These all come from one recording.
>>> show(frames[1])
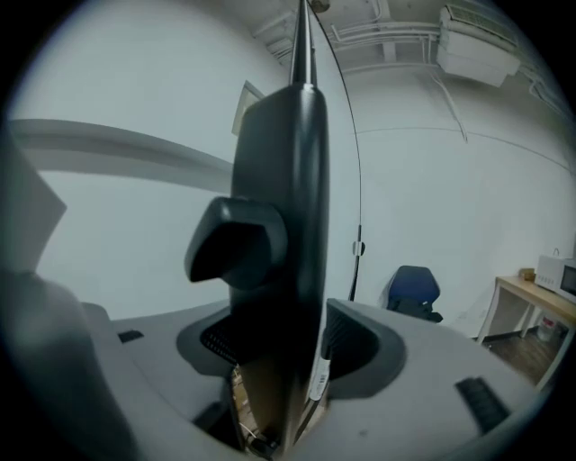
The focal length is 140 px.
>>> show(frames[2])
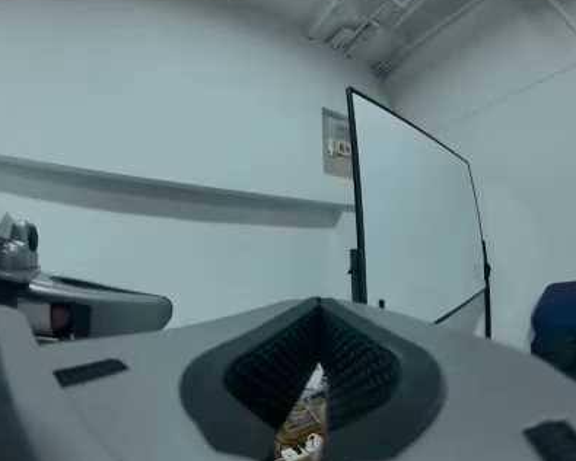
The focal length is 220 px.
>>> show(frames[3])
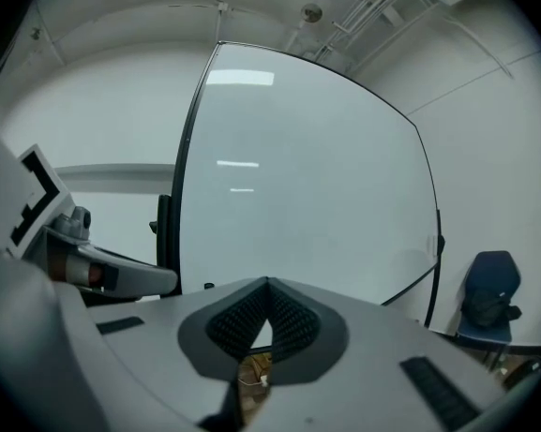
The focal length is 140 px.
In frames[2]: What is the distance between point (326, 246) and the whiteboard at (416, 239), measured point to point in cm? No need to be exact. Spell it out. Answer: Eighty-six centimetres
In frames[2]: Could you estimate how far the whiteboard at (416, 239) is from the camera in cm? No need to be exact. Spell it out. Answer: Seventy-three centimetres
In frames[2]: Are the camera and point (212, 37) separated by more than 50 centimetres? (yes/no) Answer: Yes
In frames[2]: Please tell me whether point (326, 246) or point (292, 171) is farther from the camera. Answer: Point (326, 246)
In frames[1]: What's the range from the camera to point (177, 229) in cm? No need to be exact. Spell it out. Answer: Sixty-three centimetres
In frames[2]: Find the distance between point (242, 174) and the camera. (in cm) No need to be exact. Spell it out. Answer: One hundred seventeen centimetres
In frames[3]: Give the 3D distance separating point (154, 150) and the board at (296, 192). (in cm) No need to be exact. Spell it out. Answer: Ninety-three centimetres
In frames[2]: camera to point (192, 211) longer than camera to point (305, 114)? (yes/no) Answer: No
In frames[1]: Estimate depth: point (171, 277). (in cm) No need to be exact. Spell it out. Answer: Sixty centimetres
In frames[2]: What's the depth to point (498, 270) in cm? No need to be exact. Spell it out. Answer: One hundred eleven centimetres
